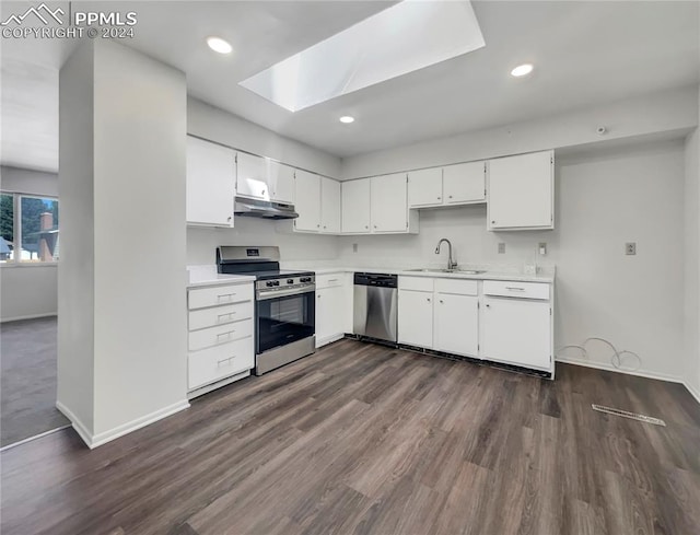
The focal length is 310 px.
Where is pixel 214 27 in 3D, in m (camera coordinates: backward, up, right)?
(-1.94, 1.49, -0.84)

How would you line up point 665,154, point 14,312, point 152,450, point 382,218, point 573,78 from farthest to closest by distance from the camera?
1. point 14,312
2. point 382,218
3. point 665,154
4. point 573,78
5. point 152,450

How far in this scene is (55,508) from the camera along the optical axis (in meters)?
1.48

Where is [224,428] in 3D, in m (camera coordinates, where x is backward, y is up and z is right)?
(-2.15, -1.11, -0.86)

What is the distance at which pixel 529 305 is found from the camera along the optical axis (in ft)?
9.98

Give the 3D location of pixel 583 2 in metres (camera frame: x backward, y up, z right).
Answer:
(-1.73, 1.47, 1.30)

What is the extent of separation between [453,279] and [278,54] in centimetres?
265

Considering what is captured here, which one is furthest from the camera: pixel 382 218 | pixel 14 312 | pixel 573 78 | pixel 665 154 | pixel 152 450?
pixel 14 312

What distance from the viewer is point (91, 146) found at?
1.97 meters

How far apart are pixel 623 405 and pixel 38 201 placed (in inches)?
350

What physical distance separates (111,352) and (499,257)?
150 inches

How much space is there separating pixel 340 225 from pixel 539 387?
10.3 feet

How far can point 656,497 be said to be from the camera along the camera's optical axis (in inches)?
61.2

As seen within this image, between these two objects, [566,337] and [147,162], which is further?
[566,337]

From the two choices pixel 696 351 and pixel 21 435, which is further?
pixel 696 351

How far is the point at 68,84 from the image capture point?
2.21 meters

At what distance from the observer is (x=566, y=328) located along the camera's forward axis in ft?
11.3

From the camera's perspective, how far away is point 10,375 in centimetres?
304

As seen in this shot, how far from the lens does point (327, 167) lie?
4.45 m

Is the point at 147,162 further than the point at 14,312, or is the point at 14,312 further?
the point at 14,312

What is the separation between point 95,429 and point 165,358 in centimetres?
54

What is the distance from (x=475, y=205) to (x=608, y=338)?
6.50ft

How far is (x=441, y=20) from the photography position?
2.17 meters
